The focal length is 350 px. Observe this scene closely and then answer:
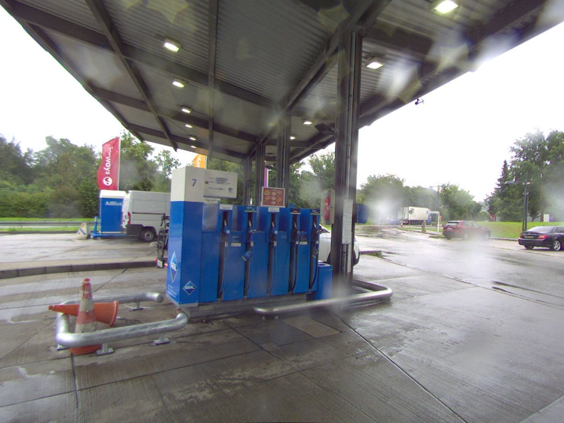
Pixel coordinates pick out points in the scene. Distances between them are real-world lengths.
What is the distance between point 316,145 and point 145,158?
93.2ft

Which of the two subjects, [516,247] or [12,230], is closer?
[516,247]

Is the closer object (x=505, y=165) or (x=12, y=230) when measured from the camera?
(x=12, y=230)

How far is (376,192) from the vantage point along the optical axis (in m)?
74.5

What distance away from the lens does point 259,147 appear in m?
17.8

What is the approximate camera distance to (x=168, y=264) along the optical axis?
4707 mm

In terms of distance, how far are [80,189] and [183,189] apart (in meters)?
40.7

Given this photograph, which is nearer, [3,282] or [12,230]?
[3,282]

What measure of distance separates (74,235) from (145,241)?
16.7 ft

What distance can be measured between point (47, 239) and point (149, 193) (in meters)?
4.76

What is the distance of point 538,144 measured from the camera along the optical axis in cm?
4723

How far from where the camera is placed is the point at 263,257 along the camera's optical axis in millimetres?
5255

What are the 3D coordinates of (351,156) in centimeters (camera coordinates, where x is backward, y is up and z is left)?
(-655, 100, -131)

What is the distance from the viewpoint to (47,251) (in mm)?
11701

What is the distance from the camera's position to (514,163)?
156 ft

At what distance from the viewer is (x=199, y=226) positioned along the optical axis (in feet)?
16.1

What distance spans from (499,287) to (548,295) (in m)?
0.83

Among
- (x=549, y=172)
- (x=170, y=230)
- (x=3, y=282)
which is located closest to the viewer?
(x=170, y=230)

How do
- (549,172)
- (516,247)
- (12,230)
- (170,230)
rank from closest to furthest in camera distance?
(170,230) → (516,247) → (12,230) → (549,172)

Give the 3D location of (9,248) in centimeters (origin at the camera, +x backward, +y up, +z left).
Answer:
(-1240, -127, 969)

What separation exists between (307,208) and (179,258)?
221cm

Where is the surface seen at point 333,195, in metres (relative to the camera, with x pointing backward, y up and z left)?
(-6.41, 0.29, -0.95)

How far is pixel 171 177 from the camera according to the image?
4962 millimetres
